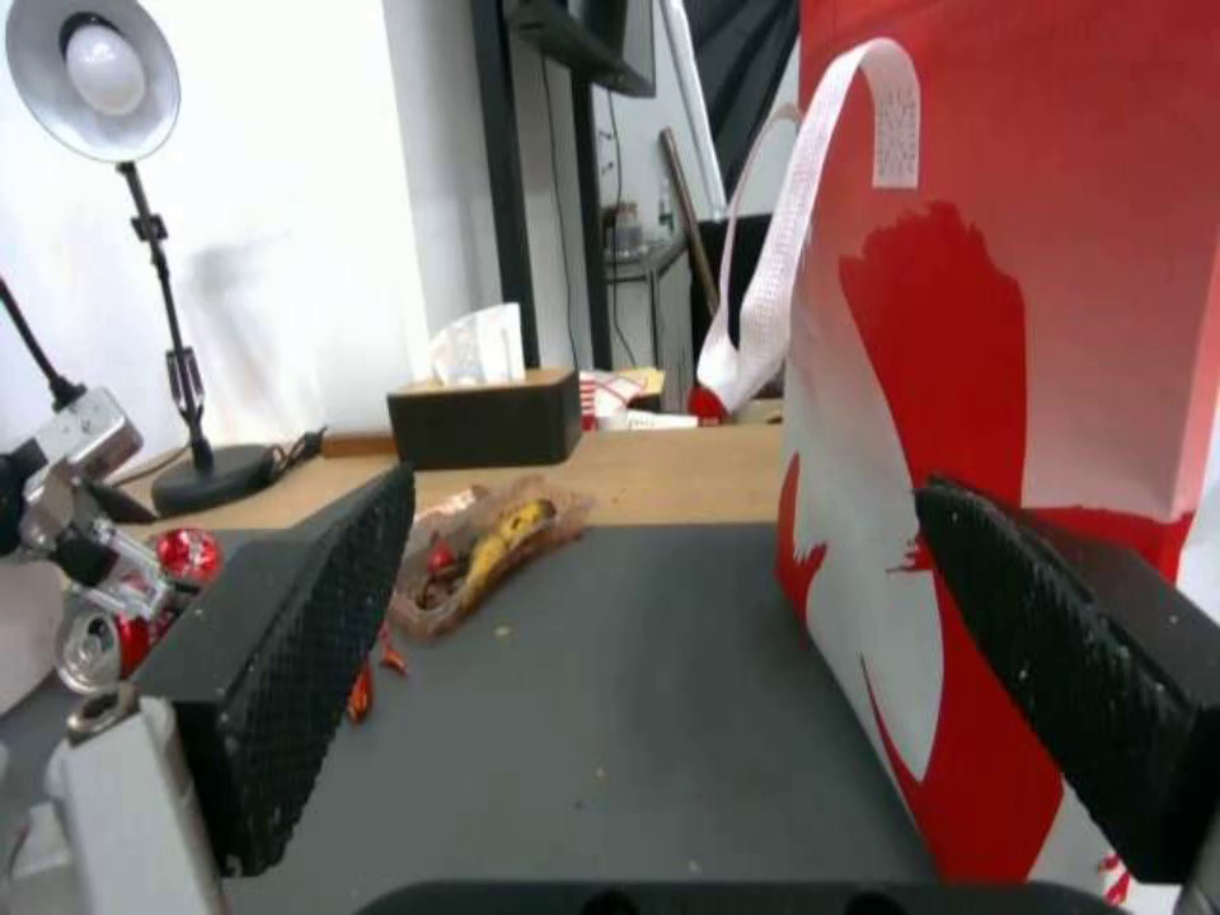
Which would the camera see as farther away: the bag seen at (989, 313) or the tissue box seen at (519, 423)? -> The tissue box.
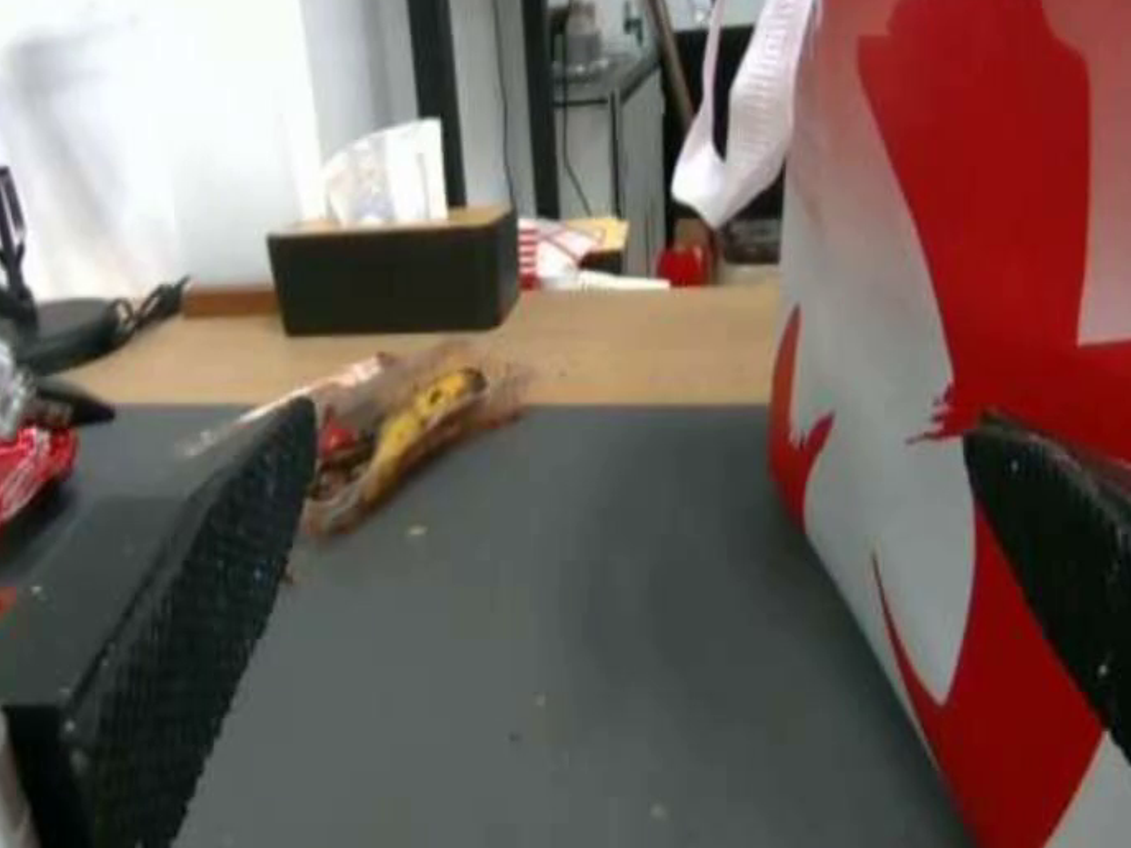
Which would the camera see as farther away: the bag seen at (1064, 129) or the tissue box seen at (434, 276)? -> The tissue box.
